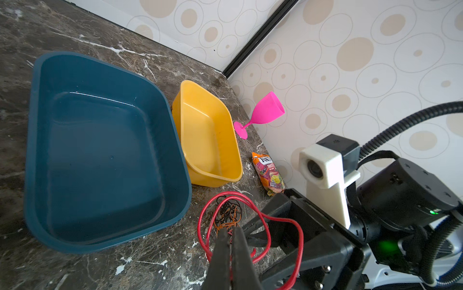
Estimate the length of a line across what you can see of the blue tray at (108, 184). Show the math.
Physical size ≈ 24.2 cm
Edge pixels: (105, 248), (113, 65)
Size in pixels = √((113 - 105)² + (248 - 65)²) = 183 px
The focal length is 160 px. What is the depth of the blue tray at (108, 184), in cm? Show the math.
Depth = focal length × physical size / size in pixels = 160 × 24.2 / 183 = 21.2 cm
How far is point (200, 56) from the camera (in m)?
0.692
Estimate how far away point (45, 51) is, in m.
0.259
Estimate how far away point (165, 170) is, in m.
0.284
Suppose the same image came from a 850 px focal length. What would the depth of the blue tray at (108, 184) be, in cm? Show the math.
Depth = focal length × physical size / size in pixels = 850 × 24.2 / 183 = 112.4 cm
